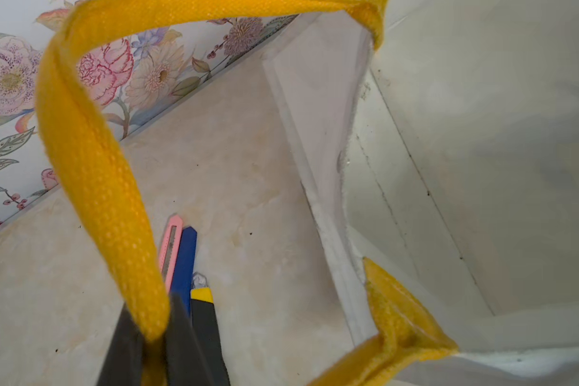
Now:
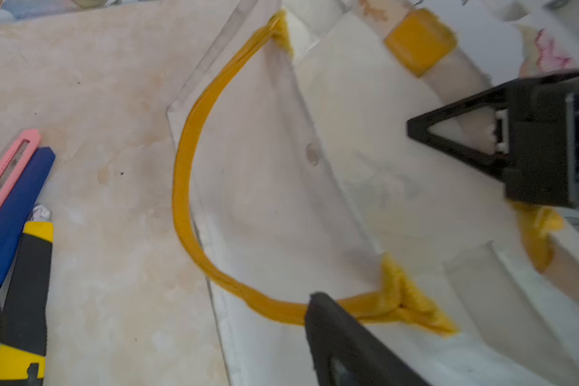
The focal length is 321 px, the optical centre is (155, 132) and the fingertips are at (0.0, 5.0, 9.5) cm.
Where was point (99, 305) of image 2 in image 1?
[261, 347]
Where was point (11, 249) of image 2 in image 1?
[186, 312]
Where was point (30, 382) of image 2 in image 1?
out of view
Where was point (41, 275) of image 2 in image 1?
[212, 329]
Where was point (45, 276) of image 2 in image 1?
[215, 329]
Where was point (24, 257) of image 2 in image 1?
[196, 317]
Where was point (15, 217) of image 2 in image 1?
[183, 286]
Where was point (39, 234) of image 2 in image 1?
[202, 298]
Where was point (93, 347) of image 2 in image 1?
[265, 381]
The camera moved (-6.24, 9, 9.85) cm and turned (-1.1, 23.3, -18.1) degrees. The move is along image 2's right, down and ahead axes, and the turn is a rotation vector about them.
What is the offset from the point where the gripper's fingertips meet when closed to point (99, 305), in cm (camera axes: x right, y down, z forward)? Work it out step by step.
Same point in image 1: (261, 347)
Lens distortion: small, but non-square pixels can throw off triangulation
Depth ≈ 30.9 cm
Right of the camera ≈ -5.3 cm
Down from the camera ≈ 15.7 cm
Offset = (right, down, depth) - fingertips = (-5.3, 15.7, 30.9) - (0.0, 5.0, 9.5) = (-5.3, 10.7, 21.4) cm
Between the fingers? no
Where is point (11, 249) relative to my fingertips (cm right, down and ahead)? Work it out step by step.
Same point in image 1: (186, 312)
Lens distortion: small, but non-square pixels can throw off triangulation
Depth ≈ 30.6 cm
Right of the camera ≈ -13.7 cm
Down from the camera ≈ 10.5 cm
Offset = (right, down, depth) - fingertips = (-13.7, 10.5, 30.6) - (0.0, 5.0, 9.5) = (-13.7, 5.5, 21.1) cm
Between the fingers? no
